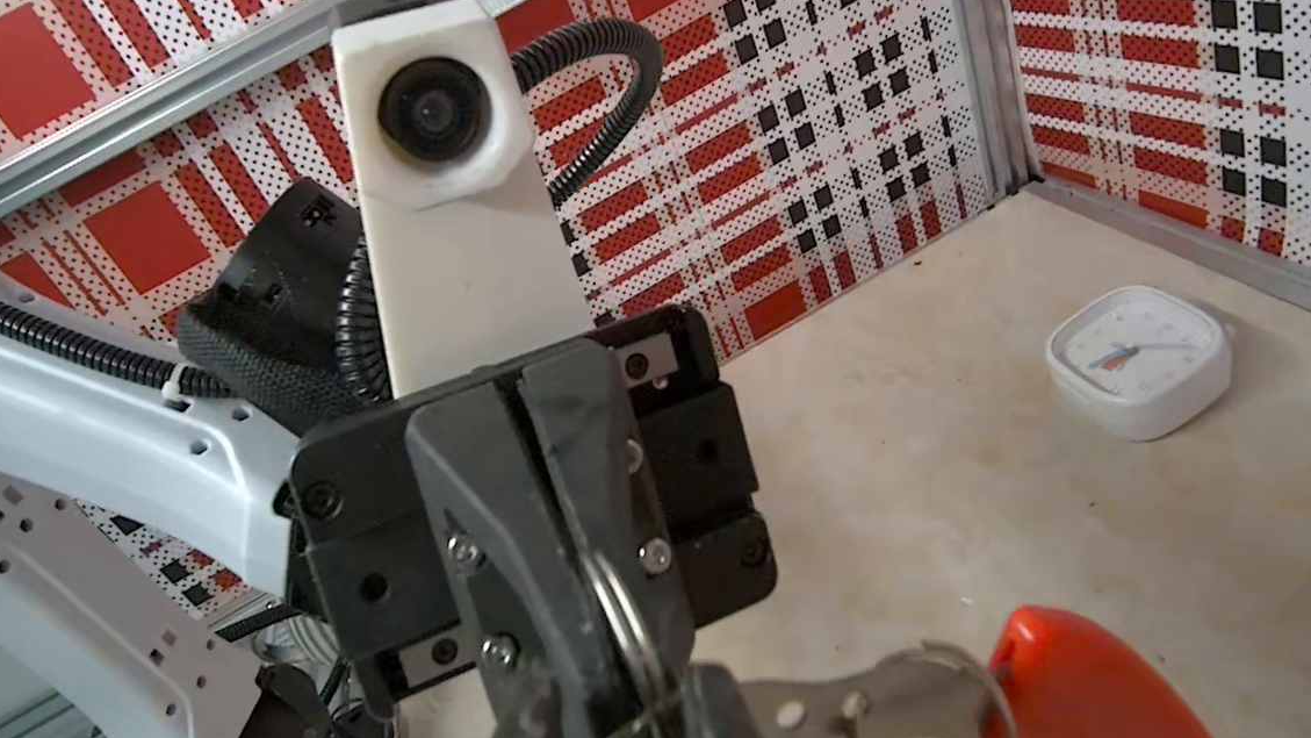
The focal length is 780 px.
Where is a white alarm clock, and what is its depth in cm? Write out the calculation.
Position in the image: (1136, 355)
Edge pixels: (1078, 408), (1204, 311)
Apparent size = √((1204 − 1078)² + (408 − 311)²) = 159 px
True size ≈ 10.0 cm
Distance from the camera = focal length × true size ÷ apparent size = 780 × 10.0 ÷ 159 = 49.1 cm
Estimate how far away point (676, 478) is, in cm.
19.4
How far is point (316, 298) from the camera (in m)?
0.24
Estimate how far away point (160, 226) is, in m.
0.65
